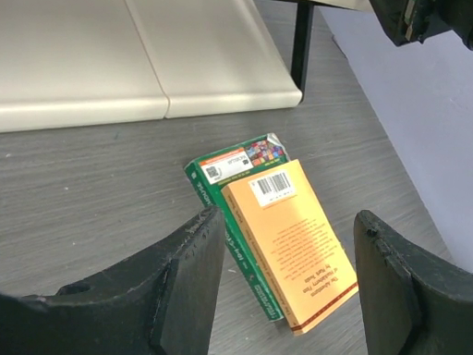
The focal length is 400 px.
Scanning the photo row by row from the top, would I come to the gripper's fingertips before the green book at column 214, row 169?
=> No.
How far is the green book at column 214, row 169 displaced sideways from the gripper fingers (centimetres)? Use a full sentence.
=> To line the gripper up with the green book at column 214, row 169, it needs to move 8.7 centimetres left.
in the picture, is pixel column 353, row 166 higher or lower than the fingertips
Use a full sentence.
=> Pixel column 353, row 166 is higher in the picture.
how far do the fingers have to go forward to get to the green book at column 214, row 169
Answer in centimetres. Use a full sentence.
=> Along the gripper's pointing direction, the green book at column 214, row 169 lies ahead of the fingertips by 20.8 centimetres.
